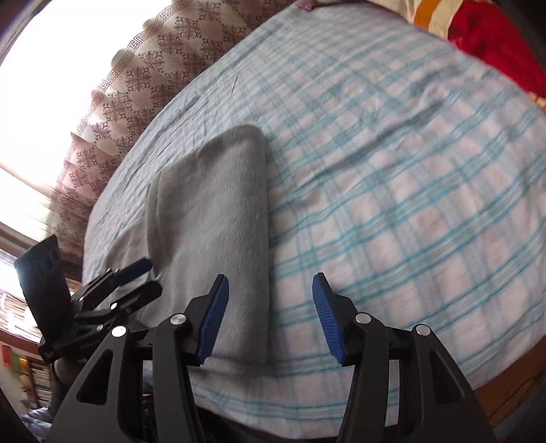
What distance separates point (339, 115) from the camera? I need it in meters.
Its depth is about 0.182 meters.
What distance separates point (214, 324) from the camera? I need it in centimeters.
Depth: 8.6 centimeters.
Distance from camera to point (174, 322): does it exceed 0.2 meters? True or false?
False.
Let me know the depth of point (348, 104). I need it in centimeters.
Depth: 17.9 centimeters.
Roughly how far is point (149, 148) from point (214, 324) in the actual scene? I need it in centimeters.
Estimated: 61.7 centimeters.
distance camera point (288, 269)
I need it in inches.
5.8 inches or so.
